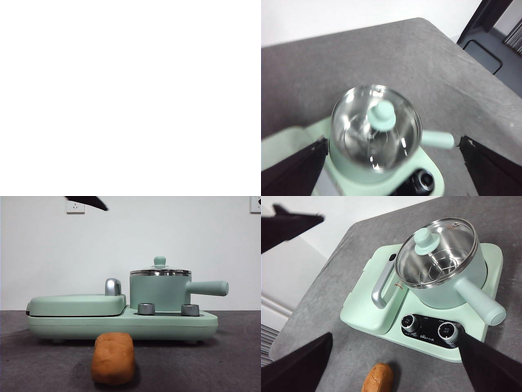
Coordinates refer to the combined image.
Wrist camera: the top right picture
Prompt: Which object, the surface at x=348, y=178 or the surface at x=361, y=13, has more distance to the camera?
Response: the surface at x=361, y=13

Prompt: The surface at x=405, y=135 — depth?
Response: ~13 in

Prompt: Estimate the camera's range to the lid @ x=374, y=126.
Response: ~12 in

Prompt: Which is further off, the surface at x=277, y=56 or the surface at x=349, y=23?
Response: the surface at x=349, y=23

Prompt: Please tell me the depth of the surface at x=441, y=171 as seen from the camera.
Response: ~18 in

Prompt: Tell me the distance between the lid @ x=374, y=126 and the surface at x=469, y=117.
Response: ~16 in

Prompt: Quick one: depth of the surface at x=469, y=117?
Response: ~24 in

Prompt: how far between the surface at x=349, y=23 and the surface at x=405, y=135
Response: ~20 in

